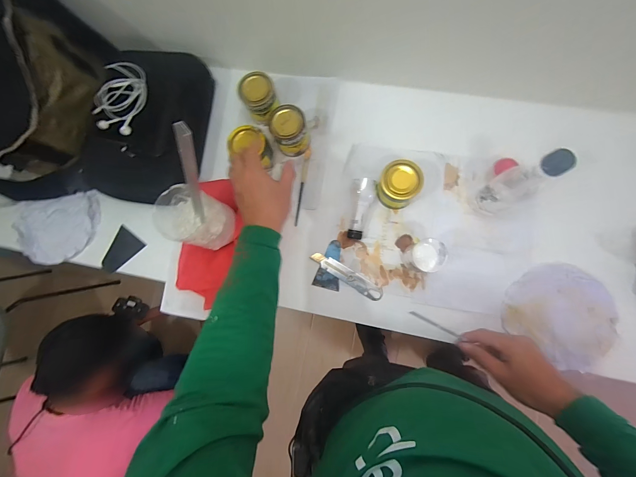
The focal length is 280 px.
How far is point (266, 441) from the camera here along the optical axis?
113.6cm

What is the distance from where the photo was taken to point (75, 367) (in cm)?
74.5

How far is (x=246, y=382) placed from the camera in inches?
13.38

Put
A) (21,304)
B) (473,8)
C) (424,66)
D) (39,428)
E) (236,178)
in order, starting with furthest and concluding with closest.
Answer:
(21,304) > (39,428) > (424,66) > (473,8) > (236,178)

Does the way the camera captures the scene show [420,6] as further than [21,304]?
No

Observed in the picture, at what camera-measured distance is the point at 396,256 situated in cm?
56.2

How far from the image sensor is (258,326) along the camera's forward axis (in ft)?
1.210

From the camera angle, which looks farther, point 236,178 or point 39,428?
point 39,428

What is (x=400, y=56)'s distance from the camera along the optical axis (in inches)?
22.58

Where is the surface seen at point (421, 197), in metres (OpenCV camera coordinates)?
(0.207, -0.082, 0.571)

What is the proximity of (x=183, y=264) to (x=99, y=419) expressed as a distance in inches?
23.93

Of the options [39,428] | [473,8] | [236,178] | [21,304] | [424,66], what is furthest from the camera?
[21,304]

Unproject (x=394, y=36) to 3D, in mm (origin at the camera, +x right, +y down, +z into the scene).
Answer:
(149, -397, 559)

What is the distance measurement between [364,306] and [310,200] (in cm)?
24.0

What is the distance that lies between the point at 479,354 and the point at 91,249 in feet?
2.557

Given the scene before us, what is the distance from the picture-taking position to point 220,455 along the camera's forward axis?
0.257 m

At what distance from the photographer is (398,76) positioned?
59.5 centimetres

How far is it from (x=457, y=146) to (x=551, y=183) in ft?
0.590

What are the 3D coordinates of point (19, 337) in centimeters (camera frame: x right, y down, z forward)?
(-118.6, 39.5, 113.3)

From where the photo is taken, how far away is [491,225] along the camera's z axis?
546 mm

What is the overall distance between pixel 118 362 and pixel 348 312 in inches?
29.20

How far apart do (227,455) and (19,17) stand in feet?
2.238
